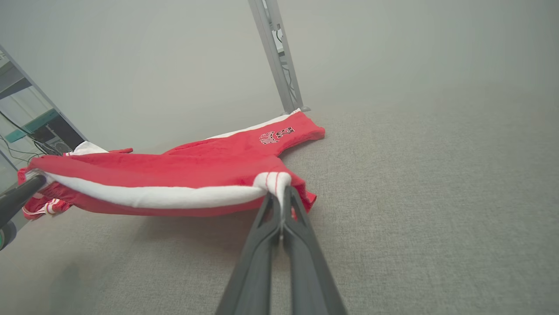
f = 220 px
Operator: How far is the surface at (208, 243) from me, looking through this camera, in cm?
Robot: 24.6
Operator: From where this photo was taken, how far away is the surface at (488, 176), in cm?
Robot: 21.0
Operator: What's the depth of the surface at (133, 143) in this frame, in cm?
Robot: 97.6
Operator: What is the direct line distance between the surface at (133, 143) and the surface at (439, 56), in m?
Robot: 1.207
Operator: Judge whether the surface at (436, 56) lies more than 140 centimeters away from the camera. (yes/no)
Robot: No.
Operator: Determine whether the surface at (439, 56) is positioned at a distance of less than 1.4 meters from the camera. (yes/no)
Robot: Yes.
